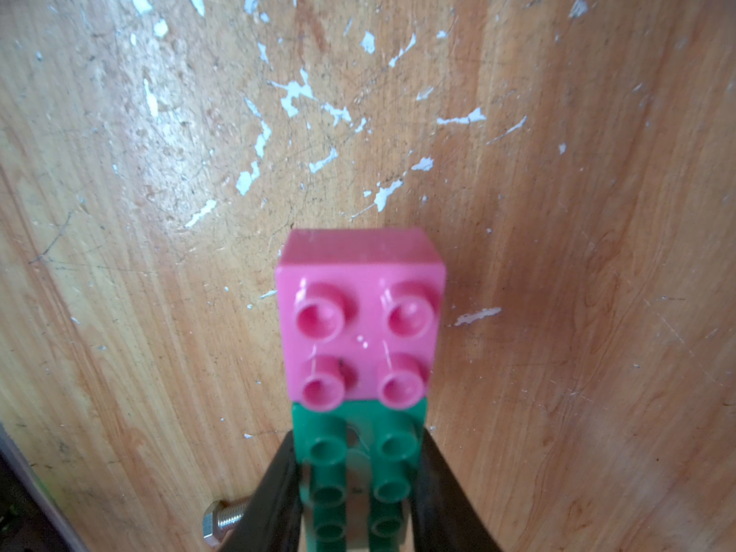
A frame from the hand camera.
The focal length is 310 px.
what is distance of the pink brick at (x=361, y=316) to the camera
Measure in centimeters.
It's about 6.2 centimeters away.

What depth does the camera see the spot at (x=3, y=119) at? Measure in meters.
0.119 meters.

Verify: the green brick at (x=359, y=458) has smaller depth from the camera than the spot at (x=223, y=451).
yes

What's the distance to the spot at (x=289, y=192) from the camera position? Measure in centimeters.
Roughly 14.4 centimeters from the viewpoint.

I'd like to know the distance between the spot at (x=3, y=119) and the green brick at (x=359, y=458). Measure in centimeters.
~18.3 centimeters

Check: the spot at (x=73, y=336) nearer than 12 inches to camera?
yes

